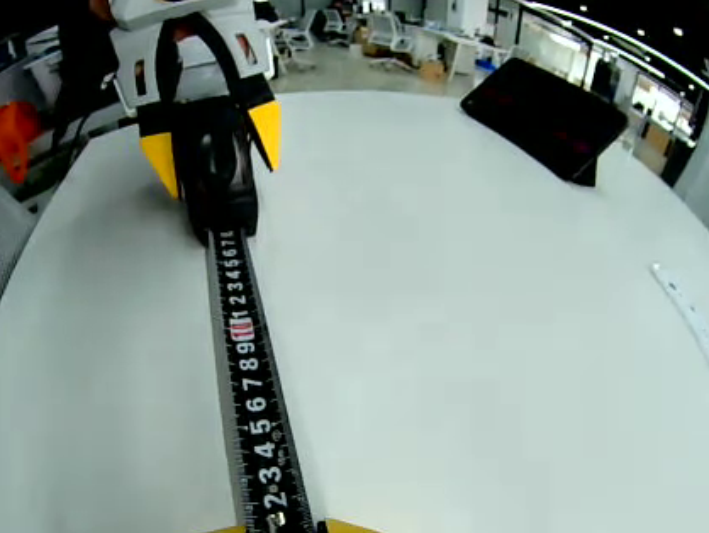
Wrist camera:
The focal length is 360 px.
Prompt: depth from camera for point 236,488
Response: Looks like 11.5 centimetres.

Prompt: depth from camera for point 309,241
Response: Looks like 23.1 centimetres.

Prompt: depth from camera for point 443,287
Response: Looks like 21.1 centimetres.

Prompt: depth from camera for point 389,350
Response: Looks like 17.4 centimetres.

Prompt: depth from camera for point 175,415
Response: Looks like 13.5 centimetres.

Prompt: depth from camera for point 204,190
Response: Looks like 20.4 centimetres.

